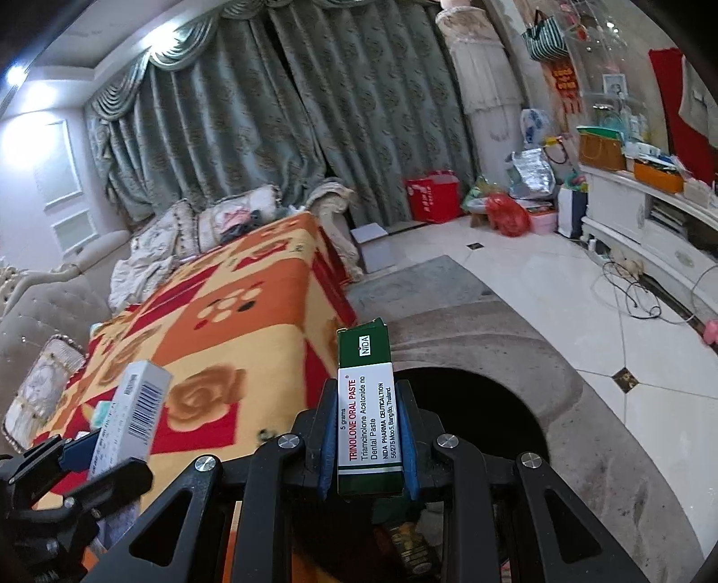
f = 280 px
Can you tell me which is farther away, the green-and-white box at [367, 413] or the round black bin at [476, 417]?
the round black bin
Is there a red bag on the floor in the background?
Yes
When you look at this picture and think about how far things are from the camera, which would you say is nearer, the spot at pixel [238, 205] or the spot at pixel [593, 289]?
the spot at pixel [593, 289]
Would you say the spot at pixel [418, 280] lies more than 73 centimetres from where the camera is? (Y/N)
Y
For this image, determine the depth of the grey rug at [516, 323].
~91.1 centimetres
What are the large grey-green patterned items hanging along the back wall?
Curtains
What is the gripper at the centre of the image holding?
A green-and-white Trinolone Oral Paste box
